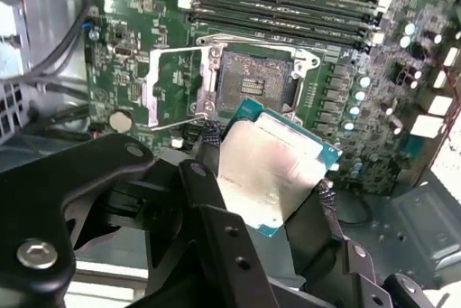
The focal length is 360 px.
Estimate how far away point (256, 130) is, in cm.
13.5
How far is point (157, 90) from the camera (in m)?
0.314
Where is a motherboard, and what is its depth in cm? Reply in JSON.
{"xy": [338, 59], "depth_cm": 29.5}
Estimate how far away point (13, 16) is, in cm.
20.8
